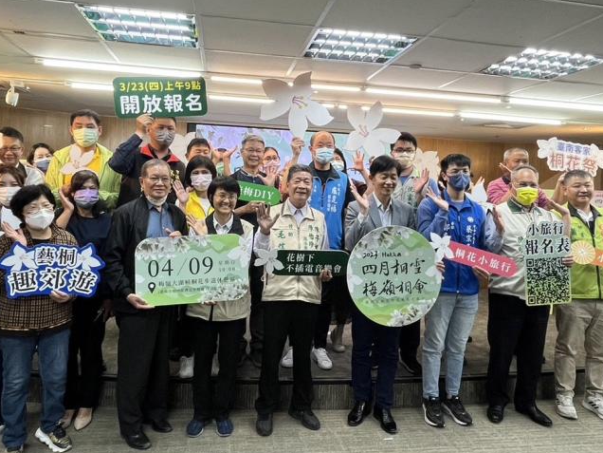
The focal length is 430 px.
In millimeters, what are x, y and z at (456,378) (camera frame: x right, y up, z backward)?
(937, -905, -2747)

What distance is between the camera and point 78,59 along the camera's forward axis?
3.96m

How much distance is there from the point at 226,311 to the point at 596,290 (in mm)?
2231

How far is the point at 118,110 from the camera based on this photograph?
101 inches

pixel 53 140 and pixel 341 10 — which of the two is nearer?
pixel 341 10

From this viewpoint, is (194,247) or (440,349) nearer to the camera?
(194,247)

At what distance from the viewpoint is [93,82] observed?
4.75m

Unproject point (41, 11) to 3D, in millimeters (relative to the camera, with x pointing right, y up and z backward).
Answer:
(-1800, 1484, -2853)

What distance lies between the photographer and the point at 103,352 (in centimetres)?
323

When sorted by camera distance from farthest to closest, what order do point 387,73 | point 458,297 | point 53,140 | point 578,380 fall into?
point 53,140 > point 387,73 > point 578,380 > point 458,297

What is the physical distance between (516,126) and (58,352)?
676 centimetres

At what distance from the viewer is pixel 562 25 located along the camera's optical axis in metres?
2.81

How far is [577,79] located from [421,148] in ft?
14.1

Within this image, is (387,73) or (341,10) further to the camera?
(387,73)

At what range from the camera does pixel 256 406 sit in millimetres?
2570

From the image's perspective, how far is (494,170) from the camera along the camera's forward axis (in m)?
8.89

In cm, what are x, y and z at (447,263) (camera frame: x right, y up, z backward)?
(84, -20, -256)

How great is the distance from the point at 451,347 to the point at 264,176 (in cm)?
158

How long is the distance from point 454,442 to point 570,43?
9.37 ft

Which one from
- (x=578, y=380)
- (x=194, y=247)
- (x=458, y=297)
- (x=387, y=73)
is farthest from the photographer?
(x=387, y=73)

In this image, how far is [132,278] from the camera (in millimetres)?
2200

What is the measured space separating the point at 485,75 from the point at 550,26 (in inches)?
48.7

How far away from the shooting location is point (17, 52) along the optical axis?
3.84 m
